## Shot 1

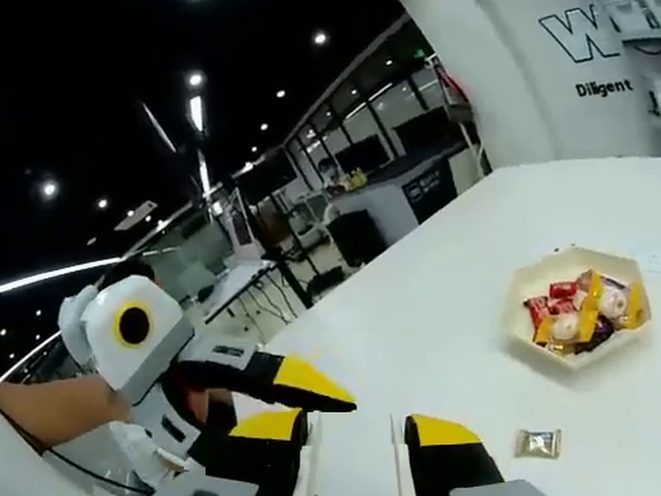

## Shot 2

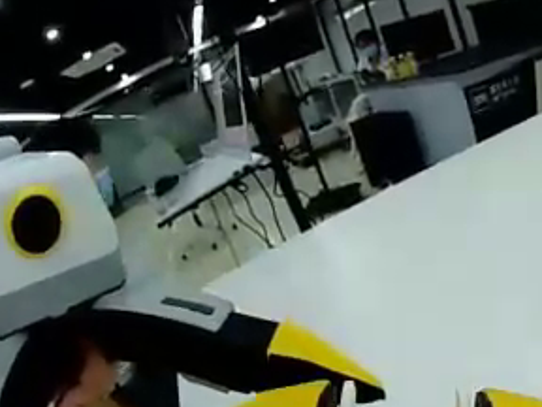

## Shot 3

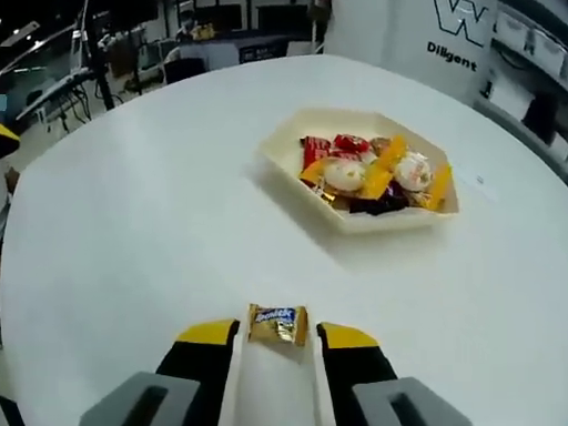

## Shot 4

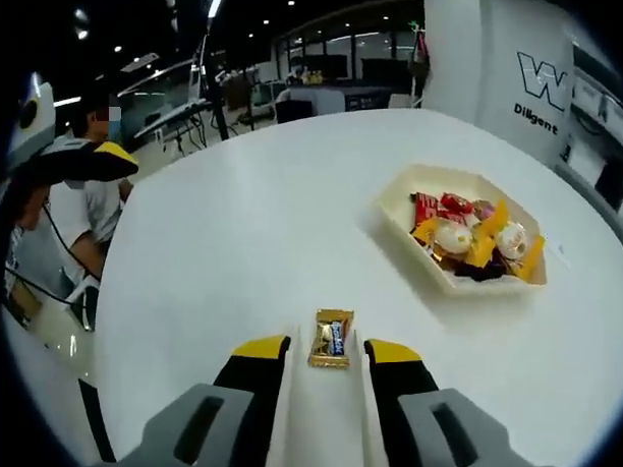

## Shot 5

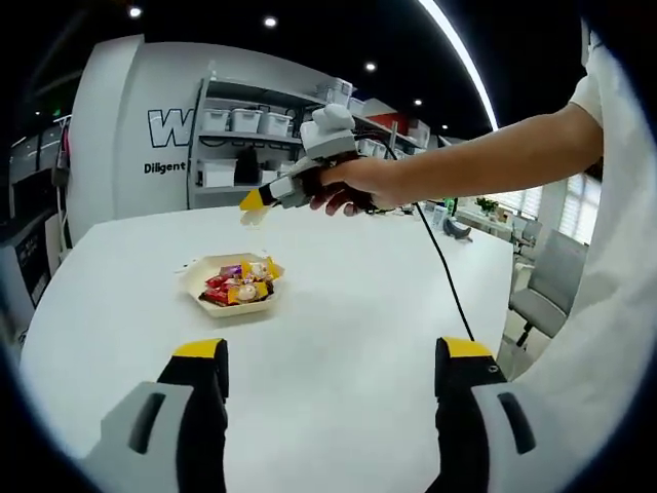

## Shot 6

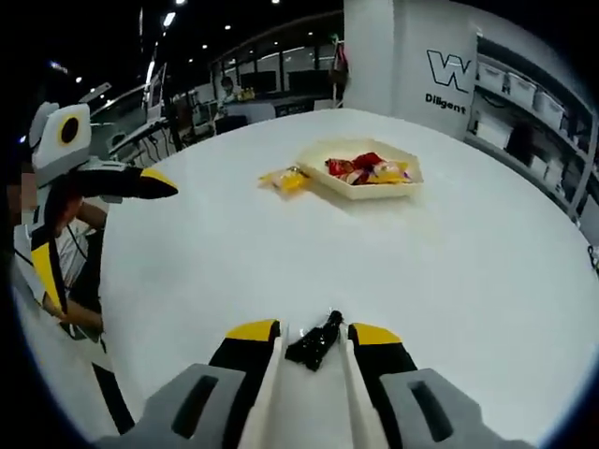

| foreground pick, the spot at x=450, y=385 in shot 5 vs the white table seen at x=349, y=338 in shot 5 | the spot at x=450, y=385 in shot 5 |
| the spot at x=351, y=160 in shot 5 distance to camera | 0.26m |
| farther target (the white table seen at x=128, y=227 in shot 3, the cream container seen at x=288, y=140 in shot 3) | the cream container |
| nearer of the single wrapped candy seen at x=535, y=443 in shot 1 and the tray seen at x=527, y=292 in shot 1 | the single wrapped candy |
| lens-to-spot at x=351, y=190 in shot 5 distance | 0.30m |
